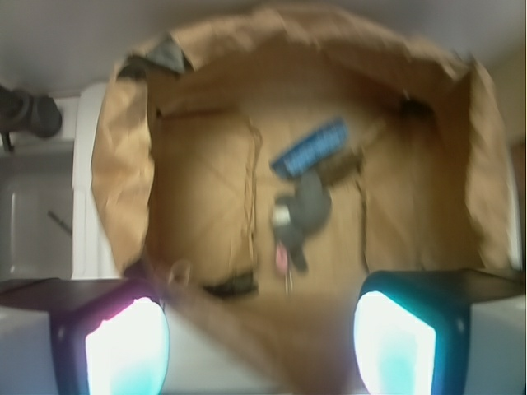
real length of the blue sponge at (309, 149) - 2.9 inches
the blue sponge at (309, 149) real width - 1.0 inches
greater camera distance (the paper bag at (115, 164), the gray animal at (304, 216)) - The gray animal
